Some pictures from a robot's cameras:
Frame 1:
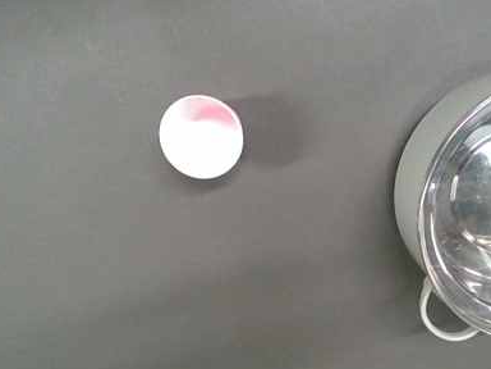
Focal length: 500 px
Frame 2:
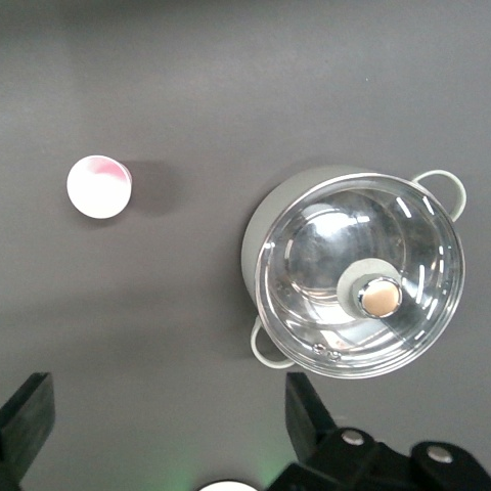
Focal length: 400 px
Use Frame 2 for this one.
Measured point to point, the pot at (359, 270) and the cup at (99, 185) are 13.2 inches apart.
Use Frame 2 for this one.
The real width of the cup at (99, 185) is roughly 3.2 inches.
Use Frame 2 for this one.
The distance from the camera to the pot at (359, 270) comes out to 16.5 inches.
